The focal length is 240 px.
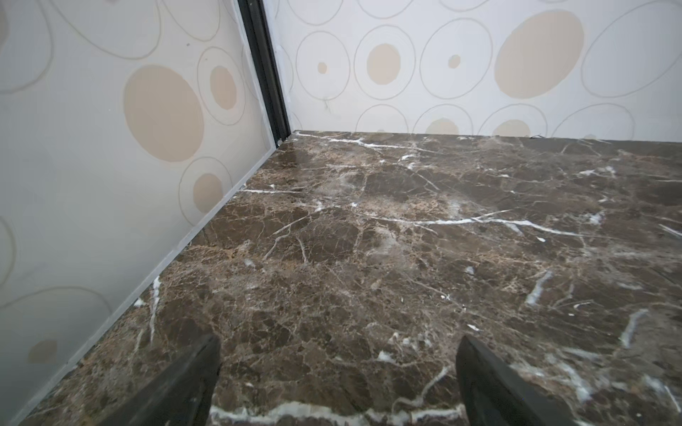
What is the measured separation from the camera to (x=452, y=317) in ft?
0.595

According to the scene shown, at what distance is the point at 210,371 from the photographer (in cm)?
8.7

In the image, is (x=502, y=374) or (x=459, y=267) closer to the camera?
(x=502, y=374)

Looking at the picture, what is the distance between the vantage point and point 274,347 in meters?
0.178

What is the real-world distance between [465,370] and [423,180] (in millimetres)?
253

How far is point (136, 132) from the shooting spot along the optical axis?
26.3 cm

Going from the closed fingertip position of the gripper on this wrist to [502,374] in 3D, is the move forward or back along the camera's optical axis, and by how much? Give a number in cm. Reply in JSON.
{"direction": "back", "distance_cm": 2.3}

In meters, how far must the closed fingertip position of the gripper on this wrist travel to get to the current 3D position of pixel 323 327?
0.098

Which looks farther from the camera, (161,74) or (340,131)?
(340,131)

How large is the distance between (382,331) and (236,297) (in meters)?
0.129

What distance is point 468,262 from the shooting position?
216 mm

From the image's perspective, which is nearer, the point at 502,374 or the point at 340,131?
the point at 502,374

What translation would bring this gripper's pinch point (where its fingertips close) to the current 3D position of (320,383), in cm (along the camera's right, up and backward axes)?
(-1.1, -5.6, -6.4)

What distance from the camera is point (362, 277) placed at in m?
0.215

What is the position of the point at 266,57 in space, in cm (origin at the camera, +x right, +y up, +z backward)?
(-12.9, 26.0, -42.7)

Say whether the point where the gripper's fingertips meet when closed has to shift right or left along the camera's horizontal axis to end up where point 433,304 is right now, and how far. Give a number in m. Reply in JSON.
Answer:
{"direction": "right", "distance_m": 0.077}

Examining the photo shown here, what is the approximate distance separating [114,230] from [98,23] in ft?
0.609

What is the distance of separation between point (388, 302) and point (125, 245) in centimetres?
28.3

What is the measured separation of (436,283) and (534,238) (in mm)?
112

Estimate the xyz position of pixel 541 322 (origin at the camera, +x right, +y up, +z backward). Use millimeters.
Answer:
(148, -75, -173)

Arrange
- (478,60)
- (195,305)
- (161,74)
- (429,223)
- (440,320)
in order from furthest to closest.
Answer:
(478,60)
(161,74)
(429,223)
(195,305)
(440,320)

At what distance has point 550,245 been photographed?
0.221 meters

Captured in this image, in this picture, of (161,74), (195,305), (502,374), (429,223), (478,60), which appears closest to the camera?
(502,374)

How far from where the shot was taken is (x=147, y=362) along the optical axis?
0.178 meters

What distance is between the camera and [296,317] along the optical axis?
0.193 metres

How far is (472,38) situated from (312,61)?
0.860 ft

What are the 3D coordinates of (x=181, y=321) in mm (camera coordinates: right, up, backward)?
(-131, -86, -200)
